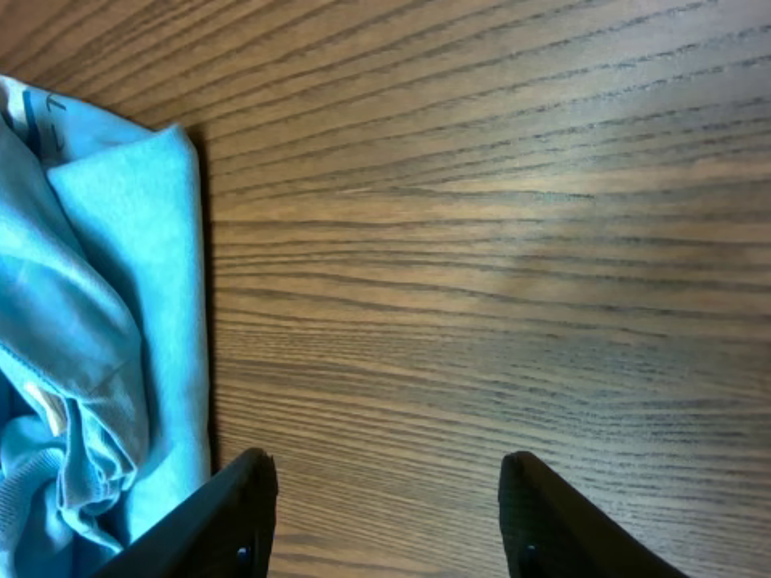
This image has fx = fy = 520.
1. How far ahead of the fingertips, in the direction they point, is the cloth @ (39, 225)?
roughly 5.6 inches
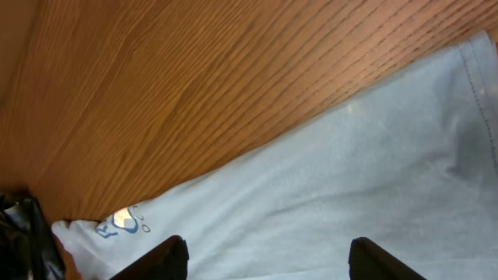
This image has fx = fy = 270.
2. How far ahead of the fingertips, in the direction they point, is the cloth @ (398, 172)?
roughly 4.9 inches
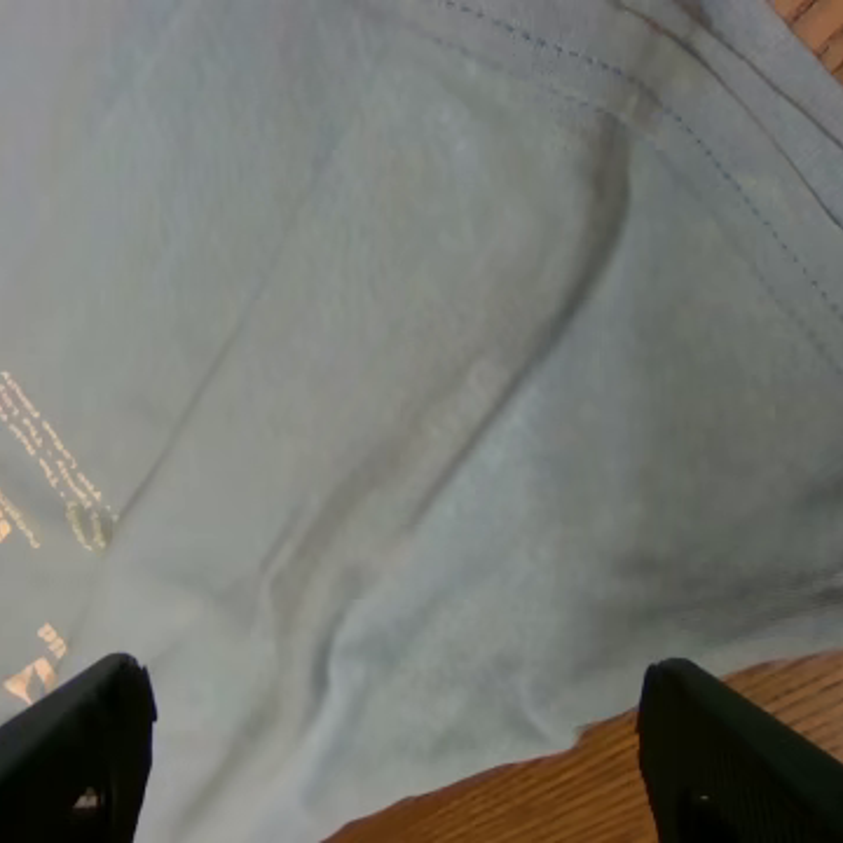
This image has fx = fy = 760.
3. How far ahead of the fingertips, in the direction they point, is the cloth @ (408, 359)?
roughly 4.4 inches
